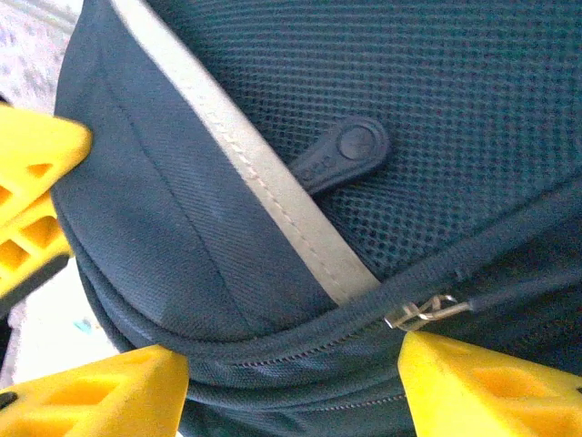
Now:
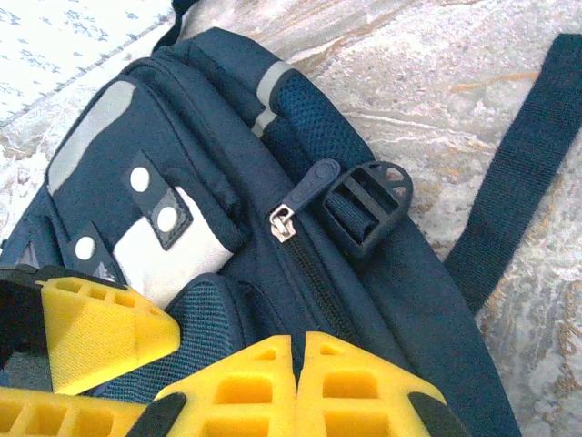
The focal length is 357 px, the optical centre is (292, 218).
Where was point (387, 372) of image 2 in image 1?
on the gripper
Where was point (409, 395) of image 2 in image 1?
on the gripper
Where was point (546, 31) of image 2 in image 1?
out of view
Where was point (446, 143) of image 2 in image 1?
out of view
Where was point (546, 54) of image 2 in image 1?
out of view
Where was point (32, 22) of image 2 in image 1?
out of view
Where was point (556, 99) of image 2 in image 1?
out of view
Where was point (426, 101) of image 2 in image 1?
out of view
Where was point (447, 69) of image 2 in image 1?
out of view
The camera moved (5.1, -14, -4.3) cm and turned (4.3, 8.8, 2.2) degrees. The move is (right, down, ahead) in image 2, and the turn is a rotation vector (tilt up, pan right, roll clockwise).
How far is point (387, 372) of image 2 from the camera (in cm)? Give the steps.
In image 1: it moves with the camera, so can't triangulate
Depth ~ 7.0 cm
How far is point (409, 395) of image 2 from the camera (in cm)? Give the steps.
In image 1: it moves with the camera, so can't triangulate
Depth ~ 6.2 cm
